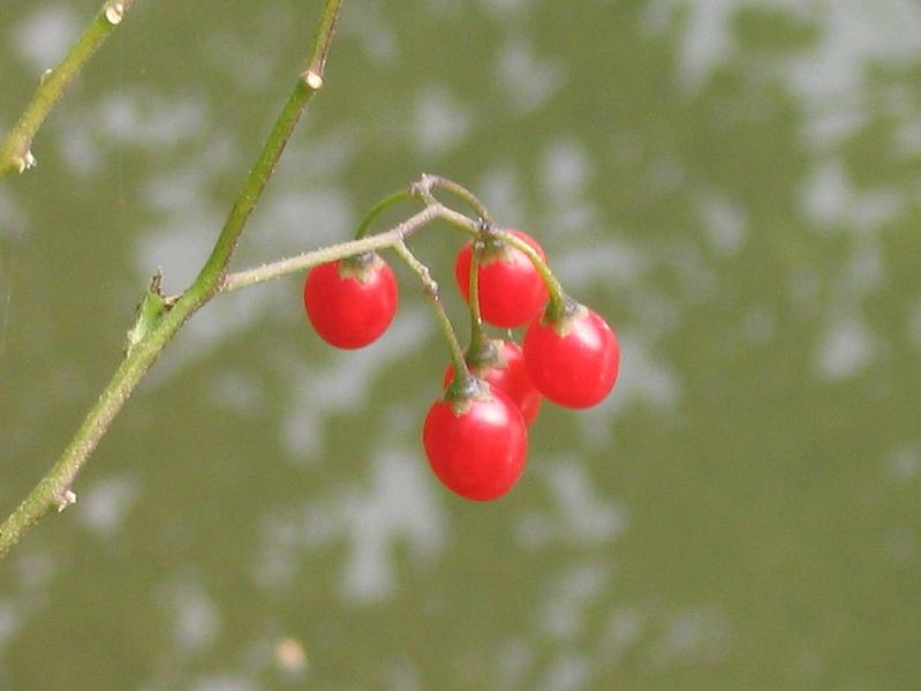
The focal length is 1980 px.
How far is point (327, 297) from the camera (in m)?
0.184
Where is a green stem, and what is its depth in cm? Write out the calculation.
Pixel: (329, 253)
Edge pixels: (220, 290), (442, 216)
Apparent size = sqrt((442 - 220)**2 + (290 - 216)**2) = 234 px
Actual size ~ 1.9 cm
Depth = focal length * actual size / apparent size = 1980 * 1.9 / 234 = 16.1 cm
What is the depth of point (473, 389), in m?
0.177
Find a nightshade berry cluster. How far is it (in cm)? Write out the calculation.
Pixel: (488, 363)
Edge pixels: (340, 260), (584, 407)
Apparent size = sqrt((584 - 340)**2 + (407 - 260)**2) = 285 px
Actual size ~ 2.6 cm
Depth = focal length * actual size / apparent size = 1980 * 2.6 / 285 = 18.1 cm
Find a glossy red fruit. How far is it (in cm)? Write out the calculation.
Pixel: (476, 444)
Edge pixels: (443, 398), (506, 492)
Apparent size = sqrt((506 - 443)**2 + (492 - 398)**2) = 113 px
Actual size ~ 1.0 cm
Depth = focal length * actual size / apparent size = 1980 * 1.0 / 113 = 17.5 cm
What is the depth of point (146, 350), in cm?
15.5
